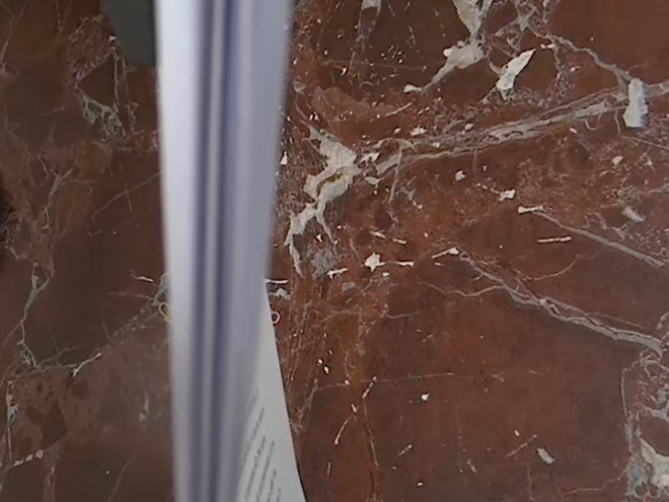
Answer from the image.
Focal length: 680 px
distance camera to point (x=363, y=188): 44.9 cm.
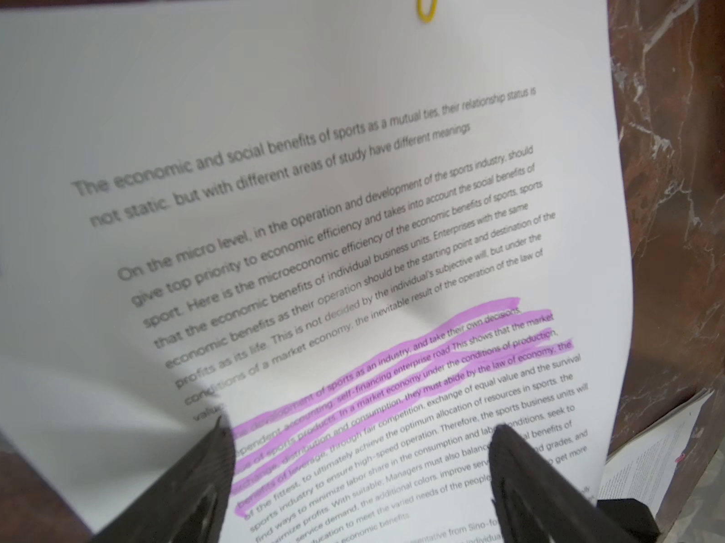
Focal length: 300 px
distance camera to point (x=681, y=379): 31.3 cm.
